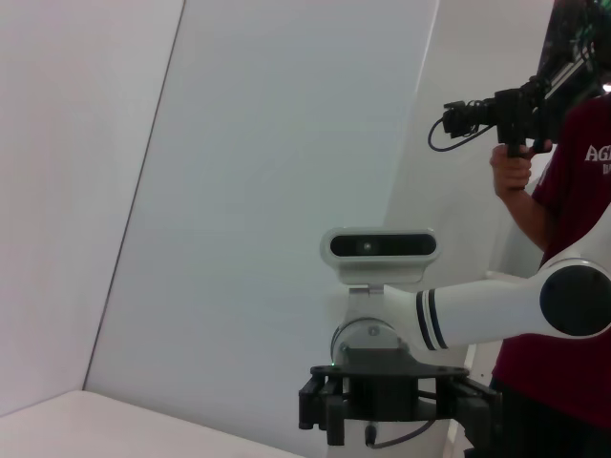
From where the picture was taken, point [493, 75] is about 212.1 centimeters away.
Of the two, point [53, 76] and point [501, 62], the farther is point [501, 62].
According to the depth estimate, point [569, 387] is 99.0 centimeters from the camera.
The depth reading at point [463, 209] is 211.5 centimeters.
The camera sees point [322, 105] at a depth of 88.6 centimeters.
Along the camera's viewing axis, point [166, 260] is 89.1 centimeters out.
